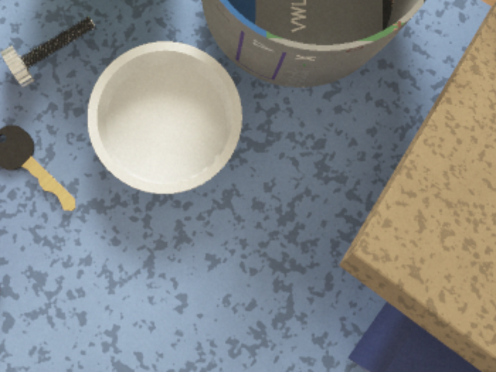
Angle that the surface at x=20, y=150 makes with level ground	0 degrees
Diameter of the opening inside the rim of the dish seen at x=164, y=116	5.8 cm
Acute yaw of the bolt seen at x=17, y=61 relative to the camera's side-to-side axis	33 degrees
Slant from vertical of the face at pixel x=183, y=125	90 degrees
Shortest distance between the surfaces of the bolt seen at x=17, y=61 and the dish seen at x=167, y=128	2.0 cm
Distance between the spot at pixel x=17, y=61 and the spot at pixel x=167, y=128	7.2 cm
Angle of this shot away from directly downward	7 degrees
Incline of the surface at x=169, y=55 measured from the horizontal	80 degrees
